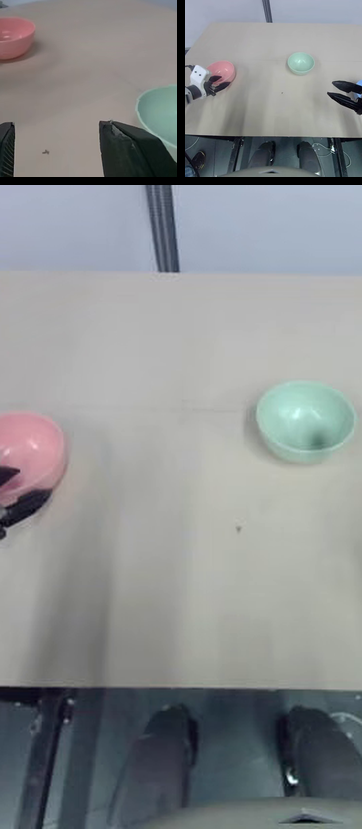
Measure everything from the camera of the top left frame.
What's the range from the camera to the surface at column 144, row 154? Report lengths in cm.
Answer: 7.1 cm
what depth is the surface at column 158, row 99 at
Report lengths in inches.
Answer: 14.6 in
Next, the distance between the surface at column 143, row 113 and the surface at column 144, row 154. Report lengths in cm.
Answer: 28.1 cm
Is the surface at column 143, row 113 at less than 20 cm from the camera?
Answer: no
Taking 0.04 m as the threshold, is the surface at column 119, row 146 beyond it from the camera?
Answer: yes
